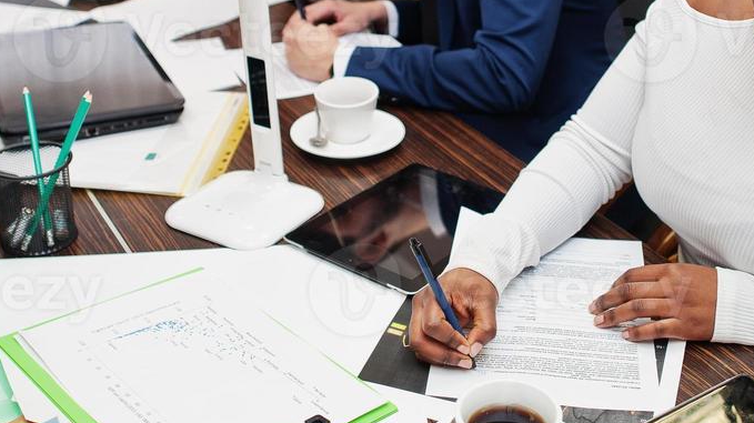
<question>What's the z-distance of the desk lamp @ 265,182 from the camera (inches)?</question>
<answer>58.2 inches</answer>
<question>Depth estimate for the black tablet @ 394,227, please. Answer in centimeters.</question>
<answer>141.7 centimeters</answer>
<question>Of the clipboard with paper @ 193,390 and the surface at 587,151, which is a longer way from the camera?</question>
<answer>The surface at 587,151</answer>
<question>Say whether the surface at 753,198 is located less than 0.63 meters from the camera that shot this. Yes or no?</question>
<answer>No</answer>
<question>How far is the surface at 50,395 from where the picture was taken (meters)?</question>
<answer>1.156 meters</answer>
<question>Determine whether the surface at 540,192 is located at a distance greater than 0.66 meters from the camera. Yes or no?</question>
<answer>Yes</answer>
